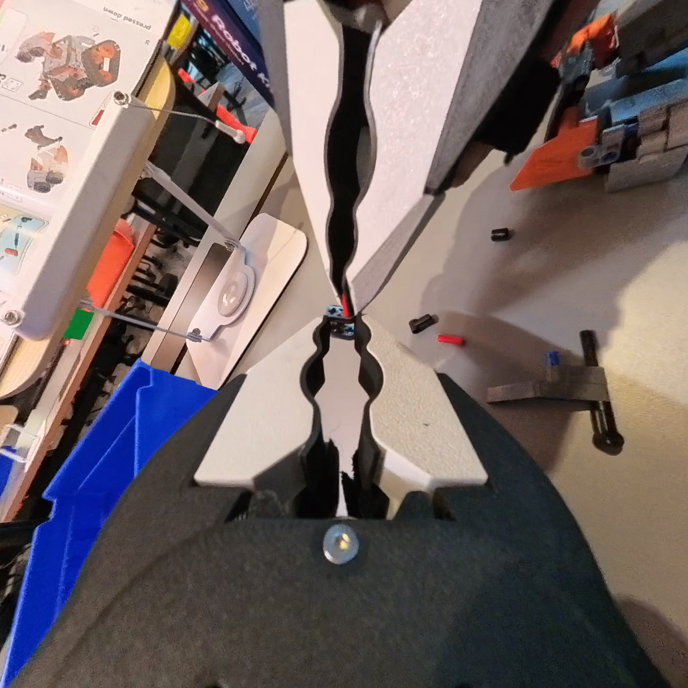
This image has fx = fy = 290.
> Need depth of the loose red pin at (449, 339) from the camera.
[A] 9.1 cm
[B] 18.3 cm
[B]
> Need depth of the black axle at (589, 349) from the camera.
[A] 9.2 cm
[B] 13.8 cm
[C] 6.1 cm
[B]
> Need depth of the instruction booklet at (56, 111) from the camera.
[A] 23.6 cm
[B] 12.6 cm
[A]
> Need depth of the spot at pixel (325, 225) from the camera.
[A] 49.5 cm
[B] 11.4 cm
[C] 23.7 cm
[B]
